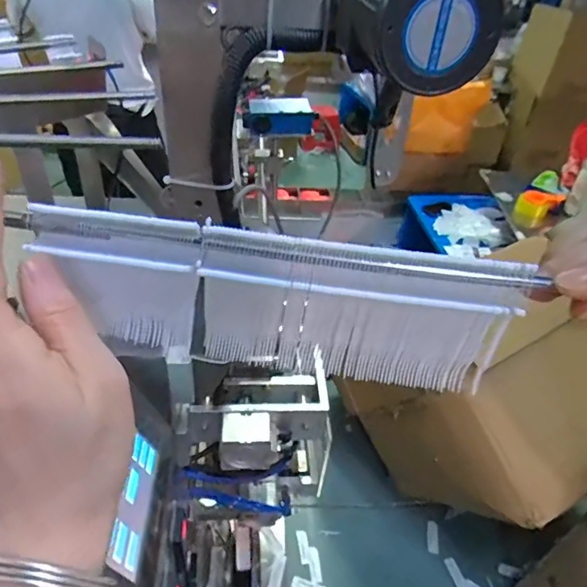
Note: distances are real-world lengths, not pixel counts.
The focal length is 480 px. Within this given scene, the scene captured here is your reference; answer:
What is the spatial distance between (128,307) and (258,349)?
0.072 meters

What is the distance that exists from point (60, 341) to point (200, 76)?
0.928ft

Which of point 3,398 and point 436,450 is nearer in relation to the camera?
point 3,398

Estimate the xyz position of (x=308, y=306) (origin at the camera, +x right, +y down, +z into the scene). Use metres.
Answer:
(0.007, 0.006, 0.229)

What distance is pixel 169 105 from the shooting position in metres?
0.412

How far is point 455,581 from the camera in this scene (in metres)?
1.308

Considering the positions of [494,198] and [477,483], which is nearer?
[477,483]

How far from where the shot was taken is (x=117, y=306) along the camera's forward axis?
25.0cm

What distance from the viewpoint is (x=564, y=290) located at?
195 millimetres

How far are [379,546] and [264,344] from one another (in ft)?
4.389

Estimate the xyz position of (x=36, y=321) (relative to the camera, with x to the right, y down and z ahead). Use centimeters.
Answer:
(-10.5, 1.2, 19.5)

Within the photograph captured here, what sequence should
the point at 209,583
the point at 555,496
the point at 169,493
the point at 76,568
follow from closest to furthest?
the point at 76,568 → the point at 169,493 → the point at 555,496 → the point at 209,583

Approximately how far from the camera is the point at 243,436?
2.303 ft

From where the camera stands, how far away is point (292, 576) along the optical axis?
4.180 ft

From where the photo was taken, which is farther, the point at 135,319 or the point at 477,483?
the point at 477,483

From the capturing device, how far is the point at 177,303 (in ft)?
0.799

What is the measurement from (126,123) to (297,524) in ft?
3.833

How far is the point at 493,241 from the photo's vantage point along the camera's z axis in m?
1.808

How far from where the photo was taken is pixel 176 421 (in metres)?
0.700

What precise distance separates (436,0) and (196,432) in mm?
660

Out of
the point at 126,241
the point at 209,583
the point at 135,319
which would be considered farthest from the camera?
the point at 209,583

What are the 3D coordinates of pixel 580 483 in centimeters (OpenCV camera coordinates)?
(69.7, 46.2, 115.6)

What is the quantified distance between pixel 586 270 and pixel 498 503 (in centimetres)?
99.9
